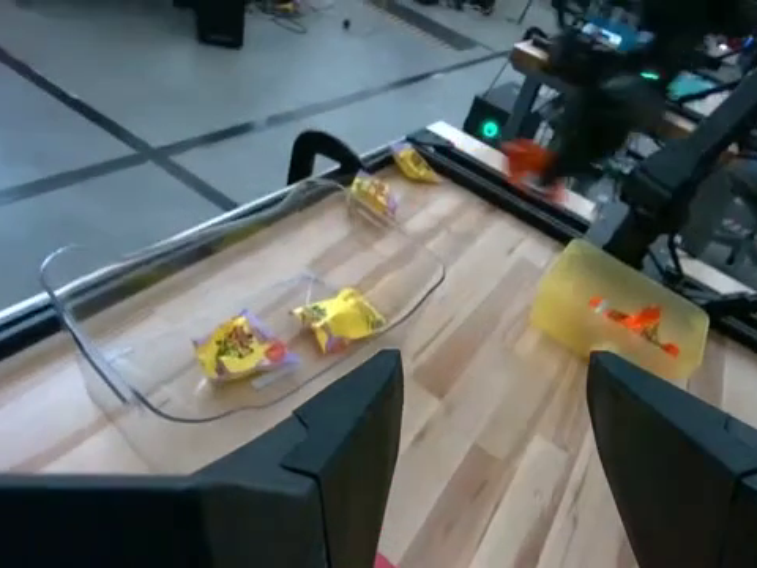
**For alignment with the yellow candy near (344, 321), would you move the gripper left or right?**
Left.

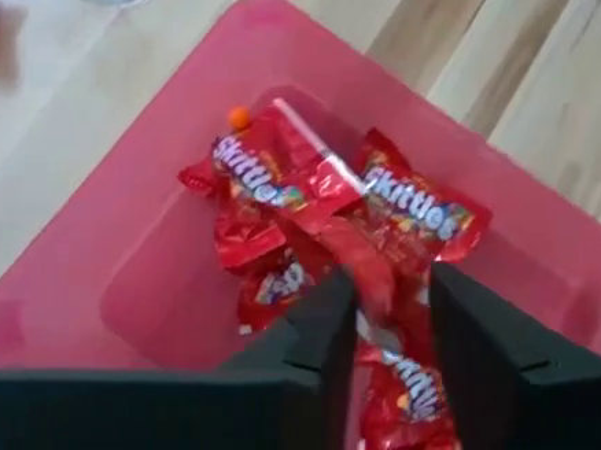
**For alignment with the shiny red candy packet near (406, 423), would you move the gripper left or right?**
Right.

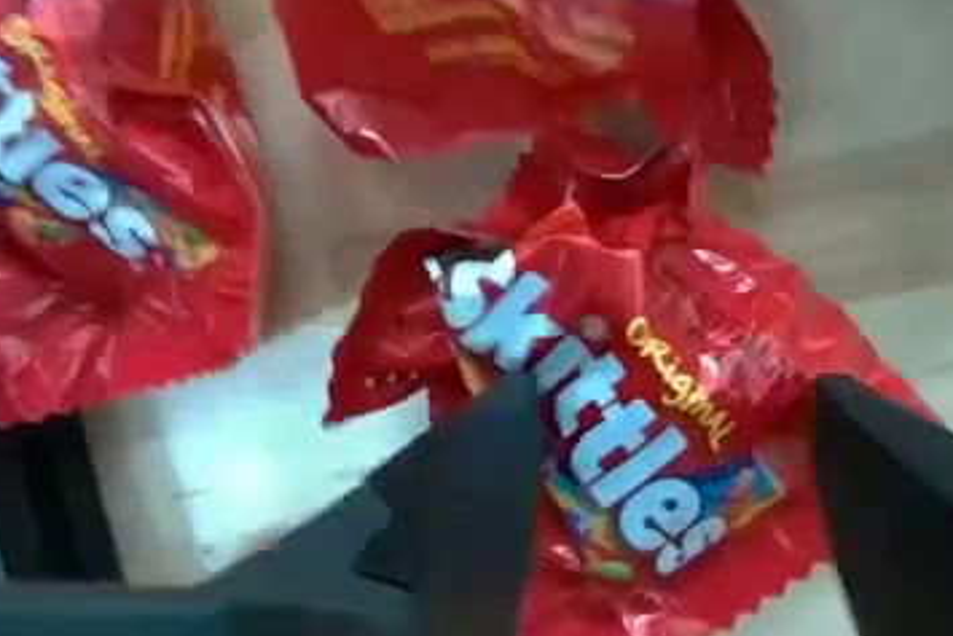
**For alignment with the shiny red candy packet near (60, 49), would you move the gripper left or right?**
Left.

